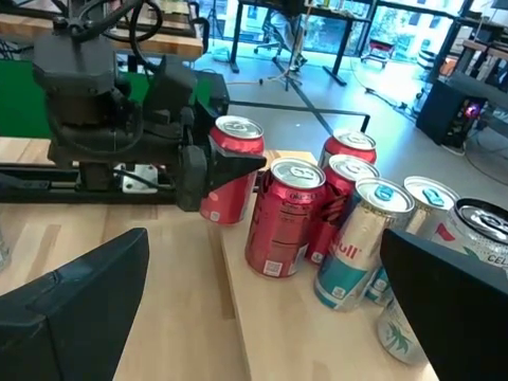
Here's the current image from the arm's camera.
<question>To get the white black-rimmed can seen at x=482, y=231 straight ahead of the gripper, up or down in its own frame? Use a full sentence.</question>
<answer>To aim directly at the white black-rimmed can seen at x=482, y=231, the end effector must shift, in its own frame, down.</answer>
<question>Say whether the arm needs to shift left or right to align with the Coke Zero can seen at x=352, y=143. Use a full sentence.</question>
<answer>The lateral correction needed for the Coke Zero can seen at x=352, y=143 is to the right.</answer>
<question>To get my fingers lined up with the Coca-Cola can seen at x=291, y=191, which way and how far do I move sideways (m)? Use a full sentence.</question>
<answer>The lateral move that lines the hand up with the Coca-Cola can seen at x=291, y=191 is 0.035 m right.</answer>
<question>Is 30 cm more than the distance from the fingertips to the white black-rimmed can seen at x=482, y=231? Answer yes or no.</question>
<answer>yes</answer>
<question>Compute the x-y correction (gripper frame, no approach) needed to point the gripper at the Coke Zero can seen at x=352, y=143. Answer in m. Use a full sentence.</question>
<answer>To center the Coke Zero can seen at x=352, y=143 on the tool axis, the gripper moves 0.121 m right and 0.038 m down.</answer>
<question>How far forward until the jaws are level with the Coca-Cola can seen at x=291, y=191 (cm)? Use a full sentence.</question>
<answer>Measured along the approach axis, the fingertips are short of the Coca-Cola can seen at x=291, y=191 by 19.3 cm.</answer>
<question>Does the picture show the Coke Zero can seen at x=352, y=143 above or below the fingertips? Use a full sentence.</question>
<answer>In the picture, the Coke Zero can seen at x=352, y=143 is above the fingertips.</answer>
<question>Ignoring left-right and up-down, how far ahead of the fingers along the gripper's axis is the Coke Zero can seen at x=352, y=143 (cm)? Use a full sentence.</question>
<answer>Ignoring sideways offset, the Coke Zero can seen at x=352, y=143 is ahead of the fingertips along the gripper's axis by 30.1 cm.</answer>
